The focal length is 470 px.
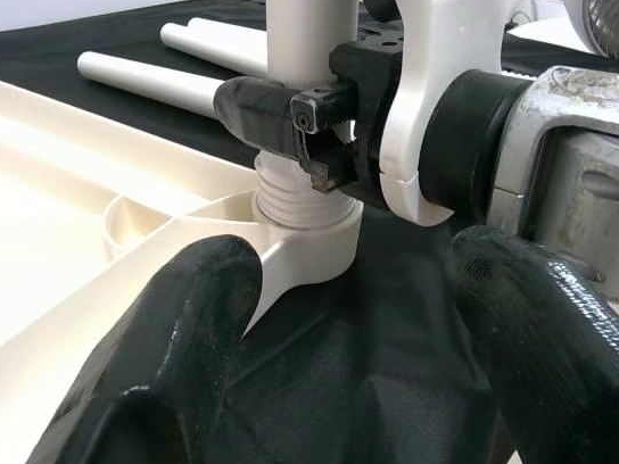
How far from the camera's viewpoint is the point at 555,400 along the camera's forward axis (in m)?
0.063

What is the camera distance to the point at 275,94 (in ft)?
0.521

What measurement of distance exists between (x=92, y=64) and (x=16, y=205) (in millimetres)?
184

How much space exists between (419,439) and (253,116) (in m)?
0.131

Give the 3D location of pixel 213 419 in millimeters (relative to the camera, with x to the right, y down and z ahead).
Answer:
(-15, 29, 72)

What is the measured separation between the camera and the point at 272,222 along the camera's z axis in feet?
0.680

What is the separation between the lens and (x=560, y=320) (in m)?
0.065

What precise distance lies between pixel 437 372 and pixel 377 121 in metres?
0.109

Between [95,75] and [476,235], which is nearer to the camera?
[476,235]

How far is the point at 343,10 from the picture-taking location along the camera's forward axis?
0.152 m

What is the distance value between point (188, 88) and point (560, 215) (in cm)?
29.4

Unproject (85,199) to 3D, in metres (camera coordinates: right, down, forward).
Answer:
(-0.123, -0.018, 0.256)

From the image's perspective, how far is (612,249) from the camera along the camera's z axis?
10.2 centimetres

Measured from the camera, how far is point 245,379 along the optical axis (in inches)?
7.35

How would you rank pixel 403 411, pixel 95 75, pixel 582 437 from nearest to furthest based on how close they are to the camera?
pixel 582 437, pixel 403 411, pixel 95 75

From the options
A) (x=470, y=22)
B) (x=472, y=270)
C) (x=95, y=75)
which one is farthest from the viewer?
(x=95, y=75)

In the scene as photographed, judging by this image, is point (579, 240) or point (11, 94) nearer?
point (579, 240)

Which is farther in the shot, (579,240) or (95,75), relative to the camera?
(95,75)

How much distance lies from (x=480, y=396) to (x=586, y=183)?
11.1cm

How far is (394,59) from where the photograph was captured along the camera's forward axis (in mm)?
131

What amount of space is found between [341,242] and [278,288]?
0.118 ft

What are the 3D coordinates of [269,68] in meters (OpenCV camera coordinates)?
(-0.015, -0.062, 0.174)

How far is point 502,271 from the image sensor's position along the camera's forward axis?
78 millimetres
